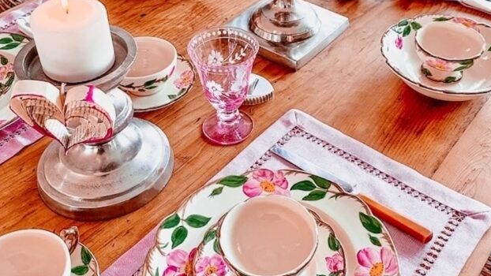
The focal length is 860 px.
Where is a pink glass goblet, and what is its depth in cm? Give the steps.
Position in the image: (224, 80)
Edges: (221, 27), (228, 145)
Size in the image = √((228 - 221)² + (145 - 27)²) = 118 px
True size ≈ 14.4 cm
Distance = focal length × true size / size in the image = 860 × 14.4 / 118 = 104.9 cm
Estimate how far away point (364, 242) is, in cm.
88.1
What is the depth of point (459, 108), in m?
1.113
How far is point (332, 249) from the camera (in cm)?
87.1
